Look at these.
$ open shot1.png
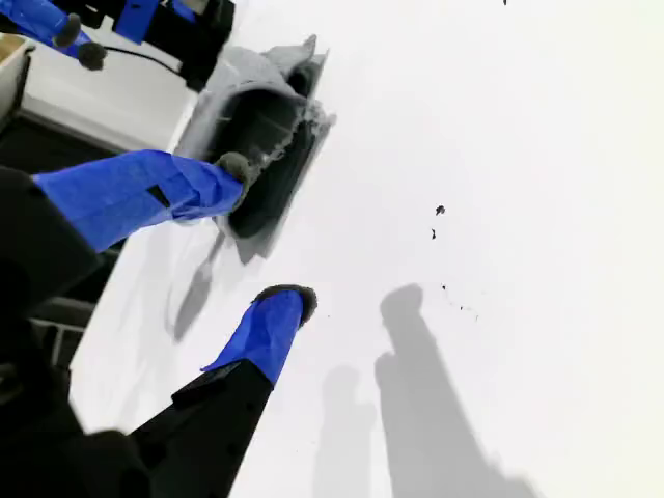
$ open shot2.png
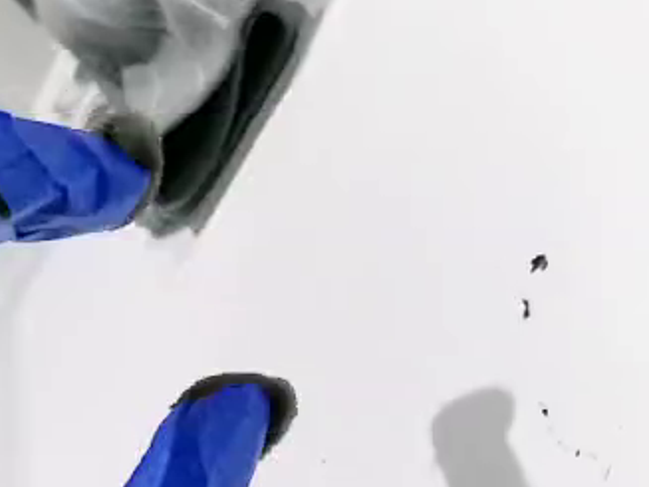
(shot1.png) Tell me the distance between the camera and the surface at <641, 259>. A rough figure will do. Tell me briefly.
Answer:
About 10 cm.
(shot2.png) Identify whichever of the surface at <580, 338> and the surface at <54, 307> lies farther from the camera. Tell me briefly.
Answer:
My answer is the surface at <54, 307>.
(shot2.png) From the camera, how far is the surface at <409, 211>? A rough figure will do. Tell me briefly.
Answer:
It's about 19 cm away.
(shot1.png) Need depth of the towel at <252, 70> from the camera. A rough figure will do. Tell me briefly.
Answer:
Depth: 24 cm.
